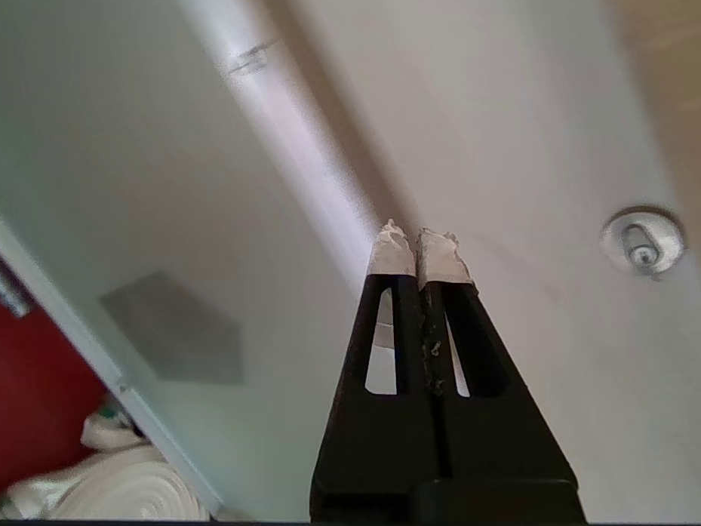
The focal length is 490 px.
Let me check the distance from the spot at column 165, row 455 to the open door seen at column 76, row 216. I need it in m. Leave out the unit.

0.370

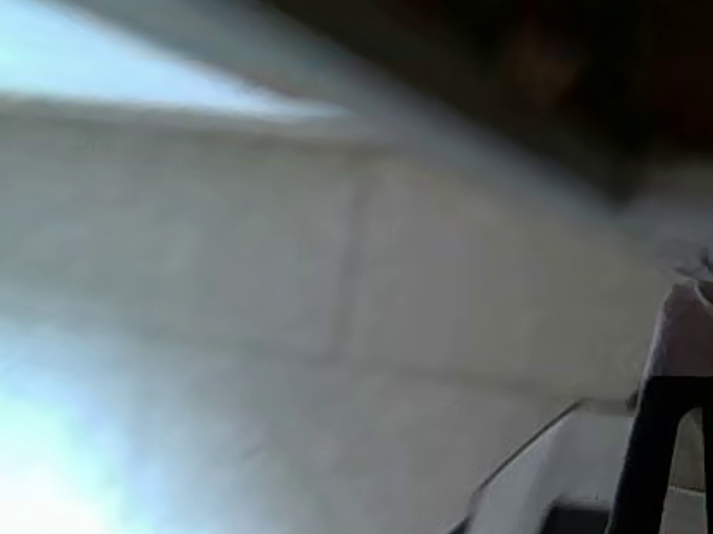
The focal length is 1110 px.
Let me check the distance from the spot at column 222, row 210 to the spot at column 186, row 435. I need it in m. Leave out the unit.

0.329

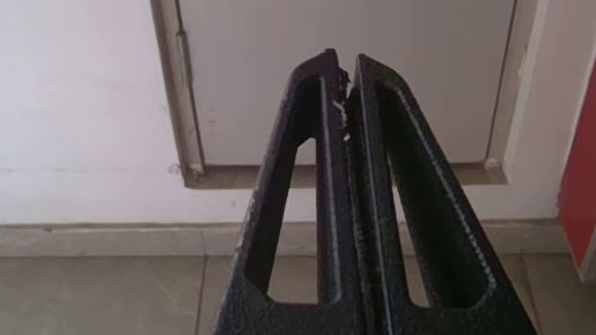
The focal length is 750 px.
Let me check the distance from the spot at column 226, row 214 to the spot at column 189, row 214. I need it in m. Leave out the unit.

0.070

